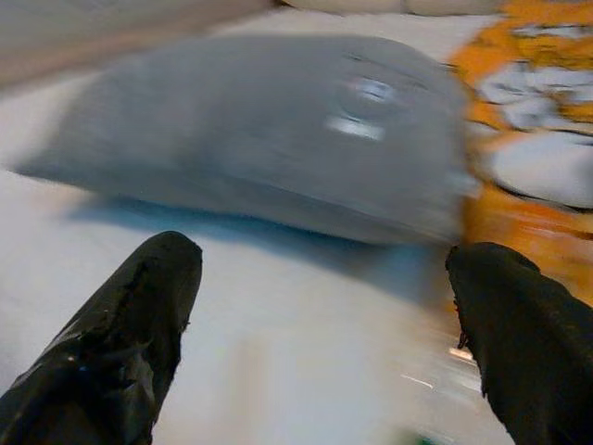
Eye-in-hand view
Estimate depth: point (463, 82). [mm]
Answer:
543 mm.
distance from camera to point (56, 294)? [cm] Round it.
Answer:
33 cm.
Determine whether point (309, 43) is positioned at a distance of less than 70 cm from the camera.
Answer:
Yes.
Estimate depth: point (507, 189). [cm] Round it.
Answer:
26 cm.
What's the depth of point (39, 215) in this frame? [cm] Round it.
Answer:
42 cm.
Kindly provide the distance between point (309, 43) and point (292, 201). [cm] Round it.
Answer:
14 cm.
